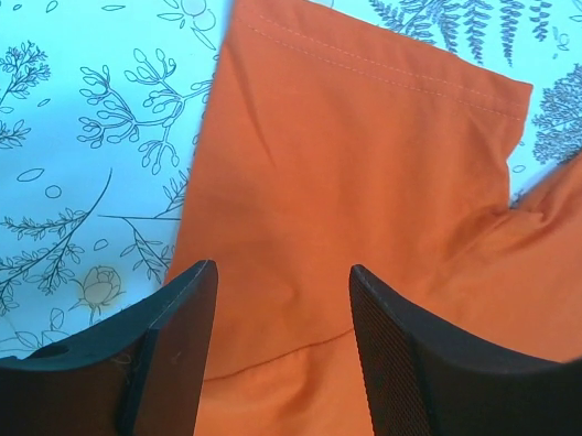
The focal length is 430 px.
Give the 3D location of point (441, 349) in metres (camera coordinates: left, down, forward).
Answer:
(-0.027, 0.023, 0.076)

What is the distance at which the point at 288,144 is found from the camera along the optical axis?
207 millimetres

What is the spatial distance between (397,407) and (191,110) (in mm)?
154

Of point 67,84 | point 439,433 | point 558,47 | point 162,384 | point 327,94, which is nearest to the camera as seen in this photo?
point 439,433

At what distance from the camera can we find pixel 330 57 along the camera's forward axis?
0.669ft

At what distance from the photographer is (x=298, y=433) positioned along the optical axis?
23.0 centimetres

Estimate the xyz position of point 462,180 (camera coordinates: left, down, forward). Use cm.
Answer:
(-9.1, -2.0, 23.0)

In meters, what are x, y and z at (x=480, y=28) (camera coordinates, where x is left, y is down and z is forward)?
(-0.096, -0.097, 0.220)

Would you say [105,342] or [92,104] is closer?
[105,342]

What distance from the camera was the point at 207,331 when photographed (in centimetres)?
13.8

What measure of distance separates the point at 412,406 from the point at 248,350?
0.509 ft

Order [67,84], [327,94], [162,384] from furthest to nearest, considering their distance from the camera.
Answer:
[327,94], [67,84], [162,384]

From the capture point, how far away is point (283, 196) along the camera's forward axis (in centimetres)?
21.1

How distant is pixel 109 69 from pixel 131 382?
0.504 feet

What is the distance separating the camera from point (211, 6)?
18.8 cm

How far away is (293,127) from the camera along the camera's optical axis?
8.11 inches

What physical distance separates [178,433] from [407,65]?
18.8 centimetres

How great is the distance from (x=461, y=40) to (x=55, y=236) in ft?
0.71

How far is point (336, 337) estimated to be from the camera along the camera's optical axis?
23.0 cm

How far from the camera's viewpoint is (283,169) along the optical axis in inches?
8.21

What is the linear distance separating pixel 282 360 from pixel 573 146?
203 millimetres

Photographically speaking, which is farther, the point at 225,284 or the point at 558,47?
the point at 558,47

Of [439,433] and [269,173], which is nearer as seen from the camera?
[439,433]
